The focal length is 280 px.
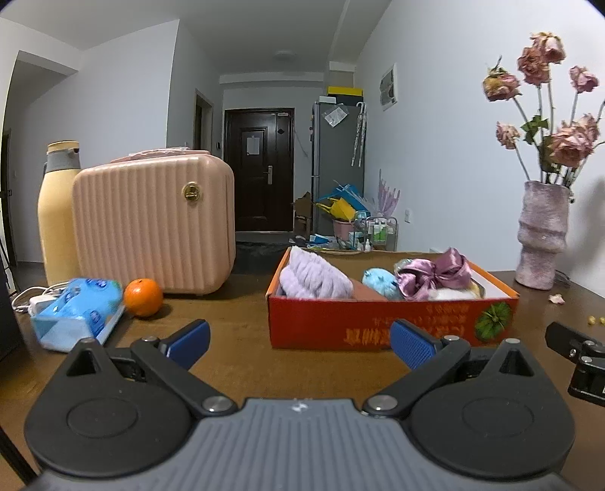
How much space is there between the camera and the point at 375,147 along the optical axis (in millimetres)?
2512

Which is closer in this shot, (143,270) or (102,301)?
(102,301)

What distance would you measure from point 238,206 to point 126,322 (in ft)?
14.868

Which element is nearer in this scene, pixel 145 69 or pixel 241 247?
pixel 241 247

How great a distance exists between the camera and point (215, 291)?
493 mm

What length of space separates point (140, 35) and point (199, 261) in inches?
125.03

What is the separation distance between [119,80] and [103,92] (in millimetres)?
219

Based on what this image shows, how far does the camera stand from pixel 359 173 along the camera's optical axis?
2961 millimetres

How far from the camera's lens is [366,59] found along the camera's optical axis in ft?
8.333

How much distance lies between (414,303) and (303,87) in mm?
4823

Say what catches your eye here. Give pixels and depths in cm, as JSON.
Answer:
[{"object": "pink ribbed case", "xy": [151, 227], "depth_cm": 41.1}, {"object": "blue tissue pack", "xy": [76, 310], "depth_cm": 26.1}, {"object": "purple satin bow", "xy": [435, 276], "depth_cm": 38.4}, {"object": "small blue plush", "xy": [380, 283], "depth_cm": 40.4}, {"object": "cream bottle", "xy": [59, 212], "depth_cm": 40.0}, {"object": "red cardboard box", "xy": [378, 321], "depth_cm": 30.5}]

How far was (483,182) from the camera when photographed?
100.2 centimetres

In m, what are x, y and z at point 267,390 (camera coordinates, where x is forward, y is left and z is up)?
(0.254, 0.033, -0.136)

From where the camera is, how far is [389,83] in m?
1.940

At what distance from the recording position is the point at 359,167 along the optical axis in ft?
9.654

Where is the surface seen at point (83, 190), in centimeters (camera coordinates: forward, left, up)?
(38.0, 38.1, 10.9)

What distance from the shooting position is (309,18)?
222.9 cm

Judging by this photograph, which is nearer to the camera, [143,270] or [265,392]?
[265,392]
